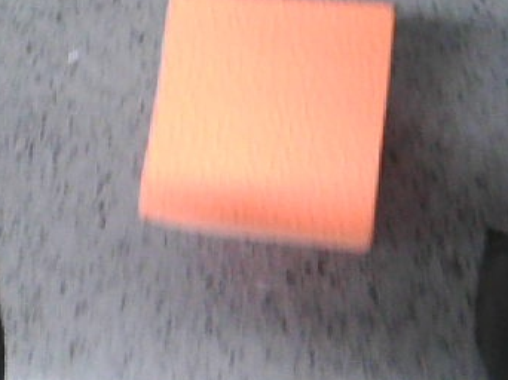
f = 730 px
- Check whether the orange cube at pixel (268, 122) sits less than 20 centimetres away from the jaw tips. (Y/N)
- Y
